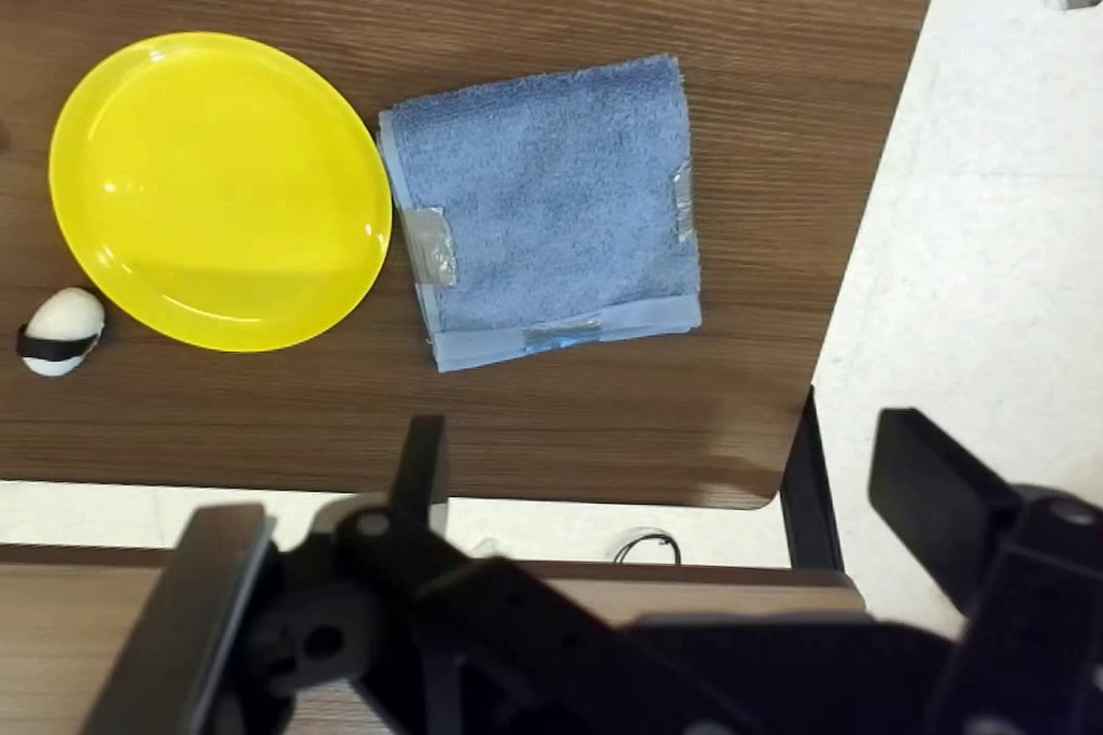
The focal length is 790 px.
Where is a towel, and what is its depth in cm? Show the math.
Location: (539, 160)
Edges: (406, 237), (688, 190)
Span in pixels = √((688 − 406)² + (237 − 190)²) = 286 px
Actual span ≈ 16.4 cm
Distance = focal length × actual span / span in pixels = 790 × 16.4 / 286 = 45.3 cm
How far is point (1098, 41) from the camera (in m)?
1.086
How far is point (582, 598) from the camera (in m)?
0.424
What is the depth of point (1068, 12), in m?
1.068
